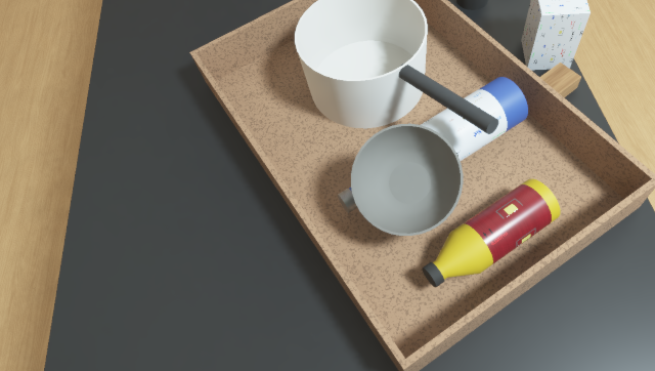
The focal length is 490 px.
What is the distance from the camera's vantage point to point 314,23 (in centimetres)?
80.6

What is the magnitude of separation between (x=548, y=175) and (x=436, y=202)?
0.190m

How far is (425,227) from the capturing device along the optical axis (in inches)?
24.23

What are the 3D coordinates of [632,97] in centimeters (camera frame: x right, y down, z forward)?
(98.9, -28.4, 152.7)

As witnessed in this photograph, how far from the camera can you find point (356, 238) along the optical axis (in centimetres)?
69.7

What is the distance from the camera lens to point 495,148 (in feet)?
2.409

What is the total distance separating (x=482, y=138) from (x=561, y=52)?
0.734ft

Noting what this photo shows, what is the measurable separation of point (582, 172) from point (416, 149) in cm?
25.6

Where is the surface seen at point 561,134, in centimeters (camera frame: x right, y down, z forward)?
(34.8, -7.5, 71.1)

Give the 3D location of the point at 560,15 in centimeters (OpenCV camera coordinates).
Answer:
(34.2, -24.9, 70.1)

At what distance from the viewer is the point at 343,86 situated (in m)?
0.709

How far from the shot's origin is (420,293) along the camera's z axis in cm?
64.3

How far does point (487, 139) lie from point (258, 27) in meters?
0.433

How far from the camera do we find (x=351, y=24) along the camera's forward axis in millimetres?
849

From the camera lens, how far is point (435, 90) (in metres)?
0.648

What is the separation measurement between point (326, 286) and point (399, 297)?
10.0 cm

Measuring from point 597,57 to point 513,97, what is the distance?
3.908ft

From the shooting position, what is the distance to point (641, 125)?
147.2 cm
